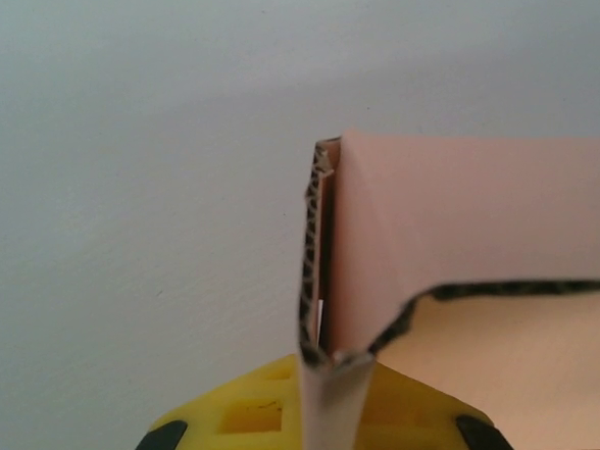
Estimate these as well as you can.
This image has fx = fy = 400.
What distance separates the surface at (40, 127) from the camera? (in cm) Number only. 12.3
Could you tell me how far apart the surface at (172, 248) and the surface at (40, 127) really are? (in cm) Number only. 5.5
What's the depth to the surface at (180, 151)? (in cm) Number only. 12.6
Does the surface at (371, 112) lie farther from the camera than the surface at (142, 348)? Yes
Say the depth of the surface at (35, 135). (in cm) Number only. 12.2
